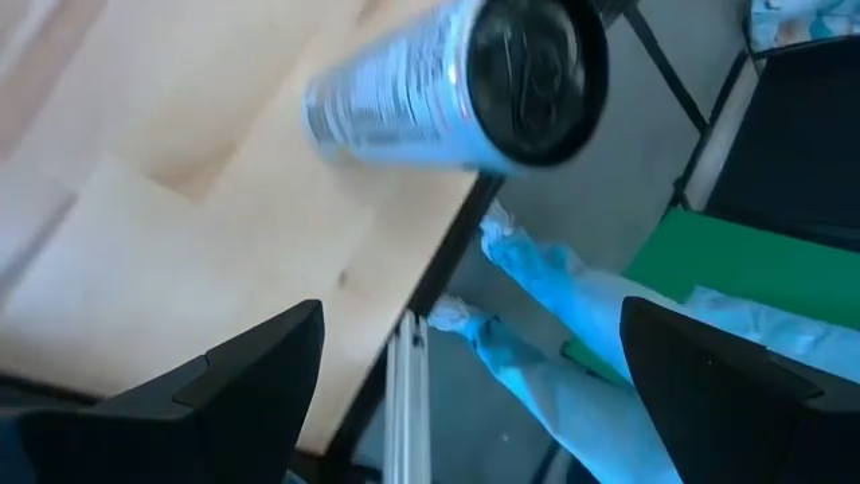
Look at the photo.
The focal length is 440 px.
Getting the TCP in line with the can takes 0 cm to the left and 5 cm up.
